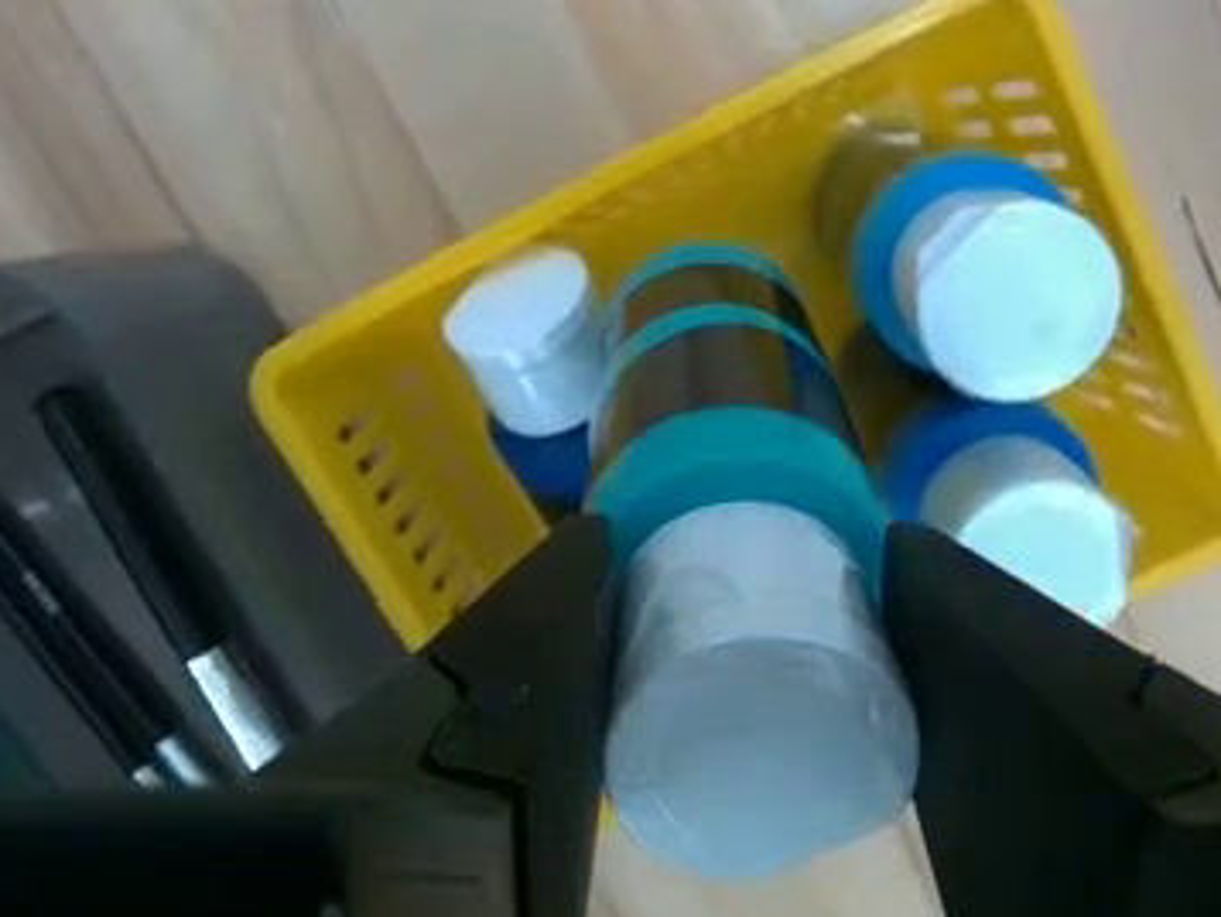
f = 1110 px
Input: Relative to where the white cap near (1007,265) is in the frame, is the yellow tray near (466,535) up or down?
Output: down
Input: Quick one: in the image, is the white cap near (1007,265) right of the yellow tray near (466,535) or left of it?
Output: right
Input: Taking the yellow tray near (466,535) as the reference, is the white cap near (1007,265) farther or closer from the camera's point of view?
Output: closer
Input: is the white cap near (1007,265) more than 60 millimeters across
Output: No.
